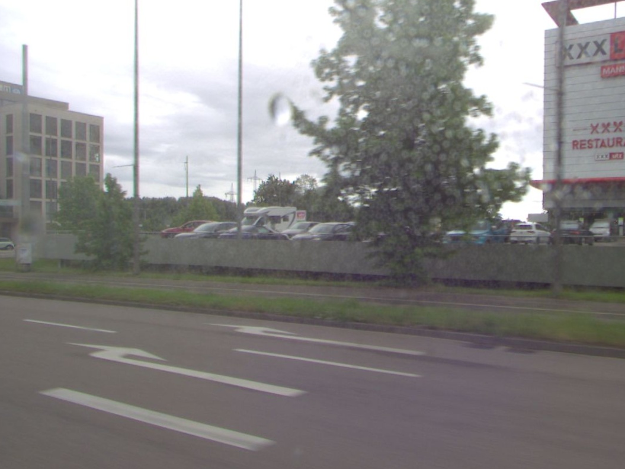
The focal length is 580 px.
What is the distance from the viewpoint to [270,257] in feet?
87.8

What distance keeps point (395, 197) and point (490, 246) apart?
645 cm

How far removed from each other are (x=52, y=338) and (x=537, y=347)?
24.9ft

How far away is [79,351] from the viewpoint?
8600mm

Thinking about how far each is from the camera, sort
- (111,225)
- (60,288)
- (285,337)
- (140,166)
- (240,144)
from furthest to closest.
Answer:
(240,144)
(111,225)
(140,166)
(60,288)
(285,337)

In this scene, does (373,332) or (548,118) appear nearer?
(373,332)

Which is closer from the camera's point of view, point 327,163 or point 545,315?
point 545,315

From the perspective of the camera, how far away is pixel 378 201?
16881 mm

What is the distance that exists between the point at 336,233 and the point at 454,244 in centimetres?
543

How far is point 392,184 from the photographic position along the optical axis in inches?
606

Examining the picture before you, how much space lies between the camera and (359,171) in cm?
1621

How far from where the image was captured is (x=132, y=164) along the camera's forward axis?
941 inches

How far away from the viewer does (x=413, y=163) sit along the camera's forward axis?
49.4 feet

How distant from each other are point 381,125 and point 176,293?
739 centimetres

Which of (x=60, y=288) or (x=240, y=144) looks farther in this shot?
(x=240, y=144)

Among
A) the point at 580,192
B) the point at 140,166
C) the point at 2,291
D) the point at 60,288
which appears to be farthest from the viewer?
the point at 580,192

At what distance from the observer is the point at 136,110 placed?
23.8m

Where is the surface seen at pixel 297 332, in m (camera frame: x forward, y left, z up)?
(10.37, 0.25, -1.66)

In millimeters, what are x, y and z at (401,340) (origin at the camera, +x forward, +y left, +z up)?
(9346, -1450, -1659)

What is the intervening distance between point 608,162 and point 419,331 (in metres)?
64.9

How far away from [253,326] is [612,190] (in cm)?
6511

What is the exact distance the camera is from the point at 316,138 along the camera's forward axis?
15704 mm

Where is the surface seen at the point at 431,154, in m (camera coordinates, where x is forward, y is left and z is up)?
(15.68, -3.27, 2.12)
